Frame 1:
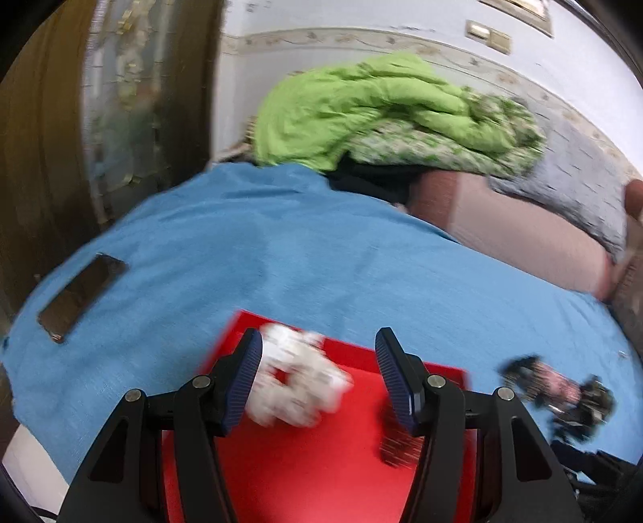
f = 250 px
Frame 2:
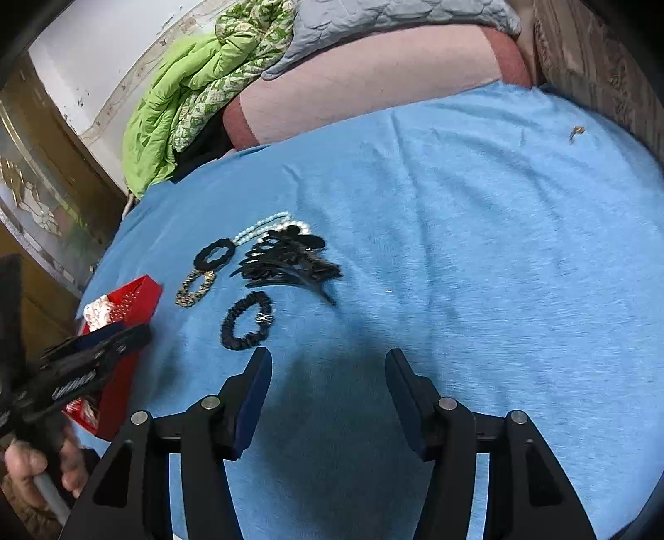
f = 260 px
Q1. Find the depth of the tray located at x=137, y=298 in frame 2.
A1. It's about 27.5 cm away.

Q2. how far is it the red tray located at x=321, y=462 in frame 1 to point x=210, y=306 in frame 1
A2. I get 19.4 cm.

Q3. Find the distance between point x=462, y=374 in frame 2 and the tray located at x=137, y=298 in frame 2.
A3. It comes to 36.8 cm.

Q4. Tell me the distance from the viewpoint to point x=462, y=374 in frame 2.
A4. Point x=462, y=374 in frame 2 sits about 12.6 cm away.

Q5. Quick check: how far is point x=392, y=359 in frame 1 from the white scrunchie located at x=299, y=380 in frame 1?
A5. Just about 9.3 cm.

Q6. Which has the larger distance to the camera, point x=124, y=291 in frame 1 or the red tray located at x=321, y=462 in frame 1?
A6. Point x=124, y=291 in frame 1, it's more distant.

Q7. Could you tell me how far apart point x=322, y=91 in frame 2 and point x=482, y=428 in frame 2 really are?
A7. Roughly 61.7 cm in a straight line.

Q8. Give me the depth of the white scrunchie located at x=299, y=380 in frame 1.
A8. Looks like 16.0 cm.

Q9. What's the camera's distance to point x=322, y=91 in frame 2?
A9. Maybe 44.7 cm.

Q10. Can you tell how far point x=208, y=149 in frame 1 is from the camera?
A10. It's 91.4 cm away.

